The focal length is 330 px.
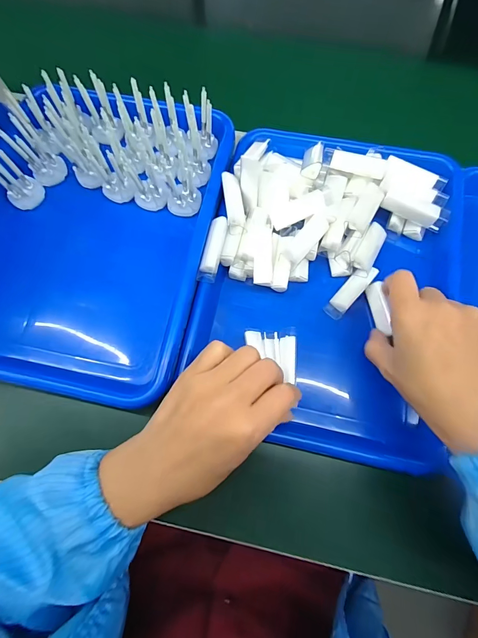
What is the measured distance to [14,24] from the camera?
640 millimetres

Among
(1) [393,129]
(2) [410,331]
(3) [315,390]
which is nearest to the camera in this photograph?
(2) [410,331]

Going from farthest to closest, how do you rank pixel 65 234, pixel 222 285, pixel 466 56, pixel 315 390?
pixel 466 56 → pixel 65 234 → pixel 222 285 → pixel 315 390

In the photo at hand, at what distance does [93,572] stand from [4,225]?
1.104ft

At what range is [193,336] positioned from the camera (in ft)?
1.035

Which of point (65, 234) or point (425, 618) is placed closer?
point (65, 234)

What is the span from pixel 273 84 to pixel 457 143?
1.931ft

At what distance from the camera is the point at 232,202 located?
33.8 cm

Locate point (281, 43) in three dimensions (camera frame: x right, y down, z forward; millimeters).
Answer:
(130, -848, 1014)

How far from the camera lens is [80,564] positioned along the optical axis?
218mm

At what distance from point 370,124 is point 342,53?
0.706 ft

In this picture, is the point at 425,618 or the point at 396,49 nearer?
the point at 425,618

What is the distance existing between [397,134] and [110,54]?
84.0 cm

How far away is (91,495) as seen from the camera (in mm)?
222

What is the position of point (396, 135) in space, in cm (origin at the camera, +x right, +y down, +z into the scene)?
(48.7, -56.8, 102.1)

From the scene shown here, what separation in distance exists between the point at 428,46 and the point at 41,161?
1.034 m

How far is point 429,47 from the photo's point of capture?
86.8 cm

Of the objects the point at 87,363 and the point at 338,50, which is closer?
the point at 87,363

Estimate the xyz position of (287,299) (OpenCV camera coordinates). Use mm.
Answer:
(51, -21, 347)

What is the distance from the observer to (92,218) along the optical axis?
0.386 m

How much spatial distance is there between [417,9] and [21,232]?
1098 millimetres

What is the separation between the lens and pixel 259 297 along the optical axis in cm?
35.0

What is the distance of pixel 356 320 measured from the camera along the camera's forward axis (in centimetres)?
32.5
